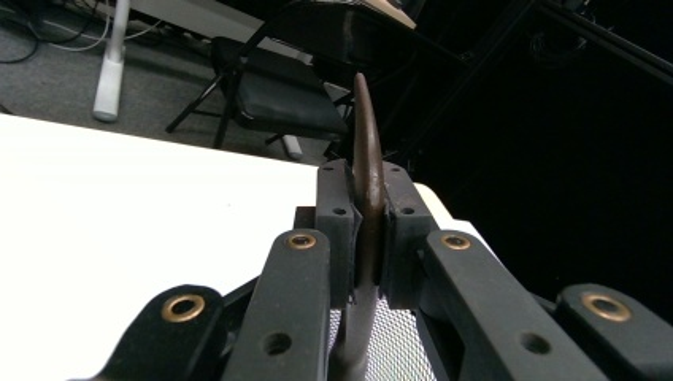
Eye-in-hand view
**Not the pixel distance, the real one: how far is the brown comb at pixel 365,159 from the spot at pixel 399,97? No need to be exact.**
Around 1.32 meters, point to point.

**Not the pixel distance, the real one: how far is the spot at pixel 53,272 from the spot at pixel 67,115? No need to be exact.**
Around 1.22 meters, point to point.

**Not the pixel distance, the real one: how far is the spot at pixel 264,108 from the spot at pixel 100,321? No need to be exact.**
Around 0.78 meters, point to point.

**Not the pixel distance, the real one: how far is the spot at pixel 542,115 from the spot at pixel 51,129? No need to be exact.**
Around 1.22 meters, point to point.

